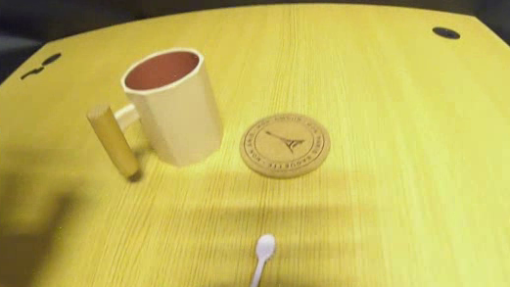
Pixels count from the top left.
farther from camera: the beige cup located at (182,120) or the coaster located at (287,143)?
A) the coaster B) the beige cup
A

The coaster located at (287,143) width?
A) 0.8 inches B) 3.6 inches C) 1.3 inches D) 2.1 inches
B

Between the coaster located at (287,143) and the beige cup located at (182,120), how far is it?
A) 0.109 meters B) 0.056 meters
A

